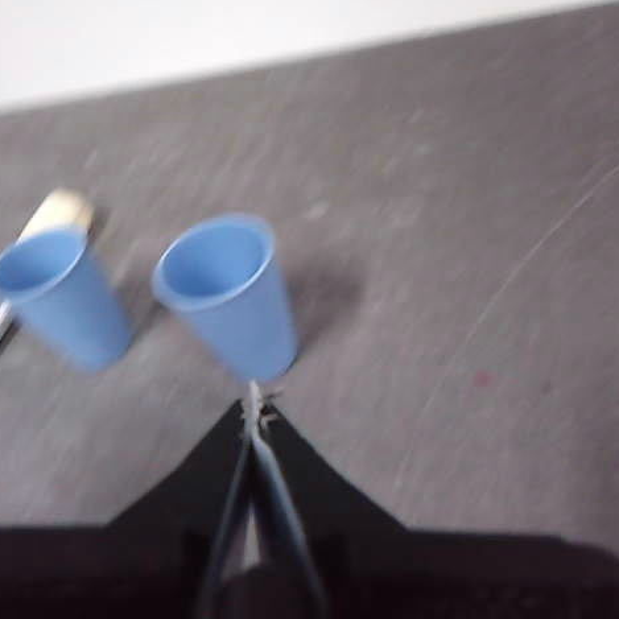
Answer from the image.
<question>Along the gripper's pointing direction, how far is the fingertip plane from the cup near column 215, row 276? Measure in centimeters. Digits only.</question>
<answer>30.5</answer>
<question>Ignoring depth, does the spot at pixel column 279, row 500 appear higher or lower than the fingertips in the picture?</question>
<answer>lower</answer>
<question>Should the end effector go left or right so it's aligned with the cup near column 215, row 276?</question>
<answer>left</answer>
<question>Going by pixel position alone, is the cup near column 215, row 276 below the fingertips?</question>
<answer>no</answer>
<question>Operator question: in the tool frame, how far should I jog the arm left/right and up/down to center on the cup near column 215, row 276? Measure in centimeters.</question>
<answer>left: 2.8, down: 7.2</answer>
